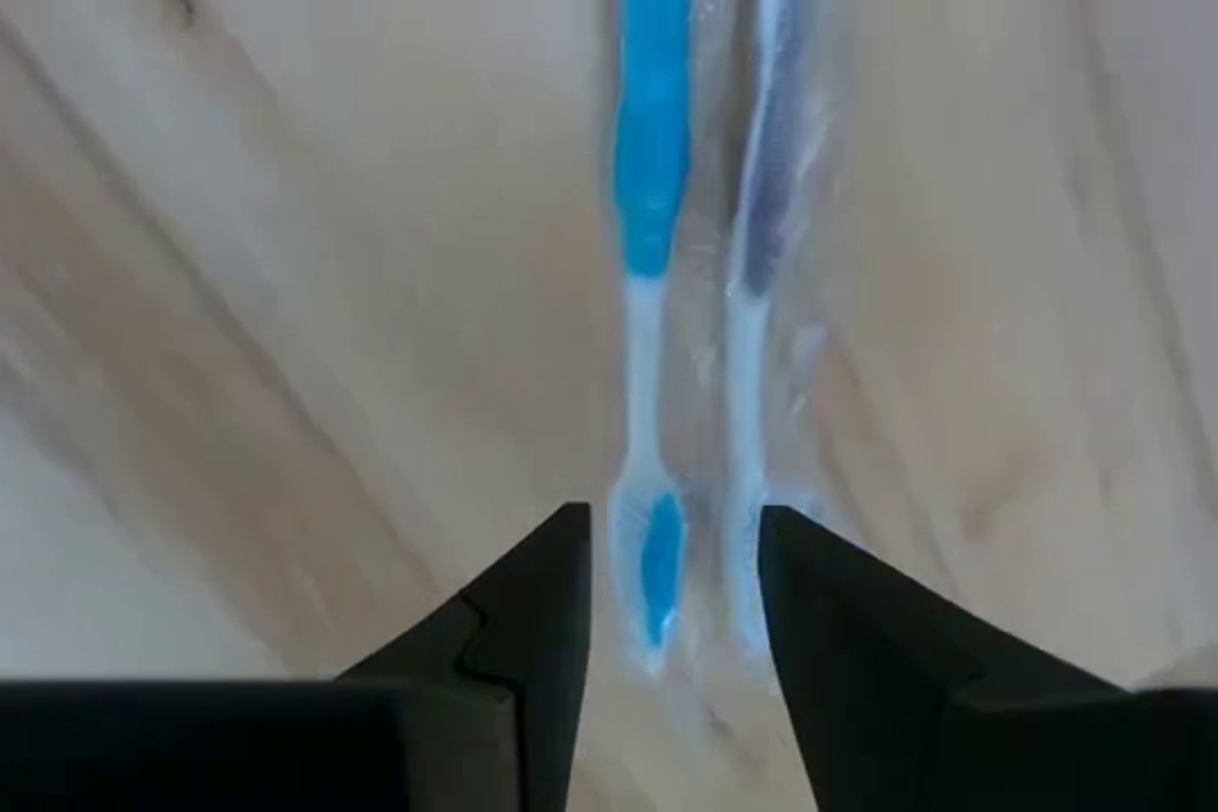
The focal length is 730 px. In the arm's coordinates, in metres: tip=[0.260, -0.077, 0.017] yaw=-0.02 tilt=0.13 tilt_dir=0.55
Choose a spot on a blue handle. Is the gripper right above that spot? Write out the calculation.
Blue handle: pixel (655, 138)
Where the gripper would land: (646, 459)
Error right in the image ≈ 0.000 m
Error up in the image ≈ 0.056 m
Image right, in the arm's axes = (cos(yaw), sin(yaw)) = (cos(-0.02), sin(-0.02)) = (1.000, -0.020)
Image up, in the arm's axes = (-sin(yaw), cos(yaw)) = (0.020, 1.000)
Move = error right · image right + error up · image up = 0.000 · (1.000, -0.020) + 0.056 · (0.020, 1.000) = (0.001, 0.056) m
Goal = tip + move = (0.260, -0.077) + (0.001, 0.056) = (0.261, -0.021) m
Distance to move = √(0.001² + 0.056²) = 0.056 m
Lined up (within 0.02 m)? 0.056 ≥ 0.02, so no
